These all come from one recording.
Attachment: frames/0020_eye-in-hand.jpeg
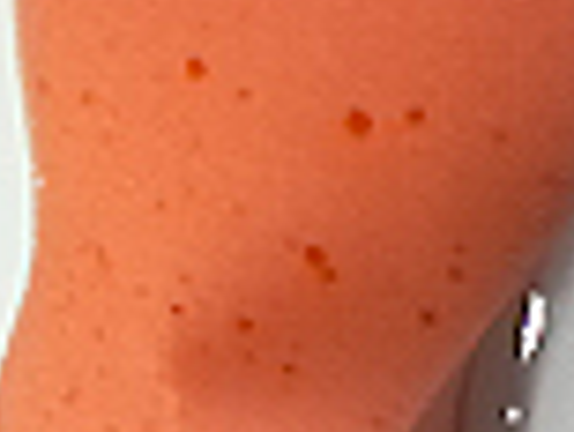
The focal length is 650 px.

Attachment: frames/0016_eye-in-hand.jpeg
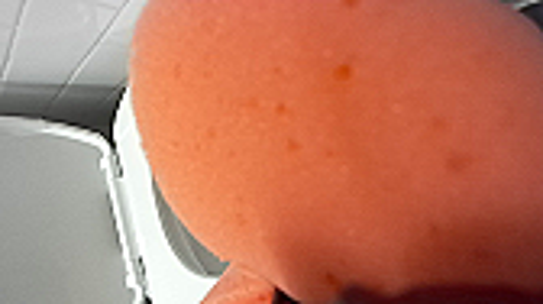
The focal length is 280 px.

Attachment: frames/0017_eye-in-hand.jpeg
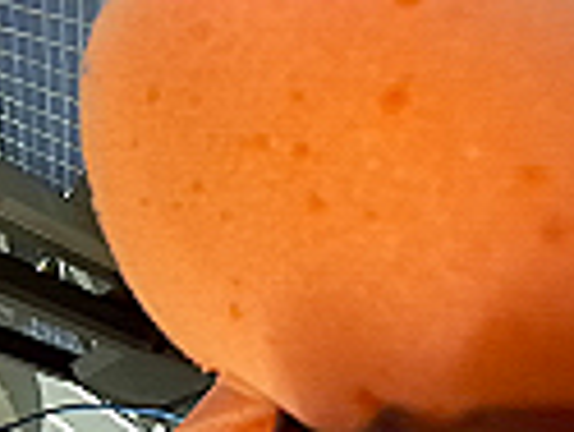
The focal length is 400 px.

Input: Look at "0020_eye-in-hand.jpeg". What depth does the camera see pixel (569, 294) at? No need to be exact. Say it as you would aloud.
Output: sixteen centimetres
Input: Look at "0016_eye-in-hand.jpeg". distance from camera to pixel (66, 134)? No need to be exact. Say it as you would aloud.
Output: forty-five centimetres
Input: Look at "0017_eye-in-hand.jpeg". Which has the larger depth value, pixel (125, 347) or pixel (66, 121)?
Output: pixel (66, 121)
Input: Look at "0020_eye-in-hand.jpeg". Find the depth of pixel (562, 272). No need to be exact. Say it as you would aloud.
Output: sixteen centimetres
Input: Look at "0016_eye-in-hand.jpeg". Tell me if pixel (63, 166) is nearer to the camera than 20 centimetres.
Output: no
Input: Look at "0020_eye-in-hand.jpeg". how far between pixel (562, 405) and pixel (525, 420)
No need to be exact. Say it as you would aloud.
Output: one centimetre
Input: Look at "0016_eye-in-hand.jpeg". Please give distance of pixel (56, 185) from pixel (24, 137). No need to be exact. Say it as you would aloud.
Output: eight centimetres
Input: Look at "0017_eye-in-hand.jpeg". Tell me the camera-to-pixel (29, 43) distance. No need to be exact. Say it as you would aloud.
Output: eighty-two centimetres
